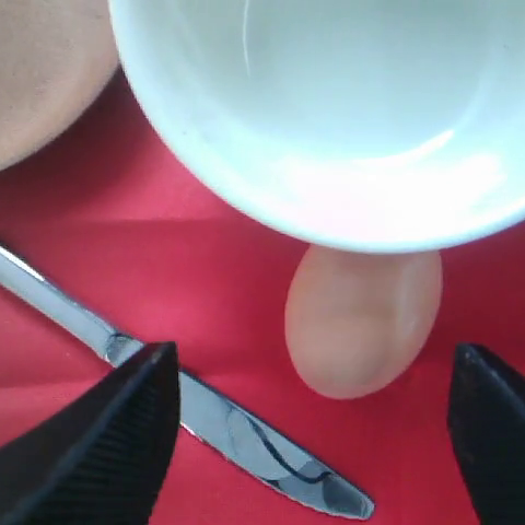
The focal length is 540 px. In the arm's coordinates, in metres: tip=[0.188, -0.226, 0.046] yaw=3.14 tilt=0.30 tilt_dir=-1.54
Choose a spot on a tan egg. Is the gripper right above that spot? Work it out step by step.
Tan egg: pixel (362, 311)
Going straight down, the gripper lands at: (320, 348)
Error right in the picture ≈ 0.011 m
Error up in the picture ≈ 0.011 m
Picture right, in the arm's axes = (cos(yaw), sin(yaw)) = (cos(3.14), sin(3.14)) = (-1.000, 0.002)
Picture up, in the arm's axes = (-sin(yaw), cos(yaw)) = (-0.002, -1.000)
Move = error right · picture right + error up · picture up = 0.011 · (-1.000, 0.002) + 0.011 · (-0.002, -1.000) = (-0.011, -0.011) m
Goal = tip + move = (0.188, -0.226) + (-0.011, -0.011) = (0.177, -0.237) m
Length of the move = √((-0.011)² + (-0.011)²) = 0.016 m
Lined up (within 0.02 m)? 0.016 < 0.02, so yes
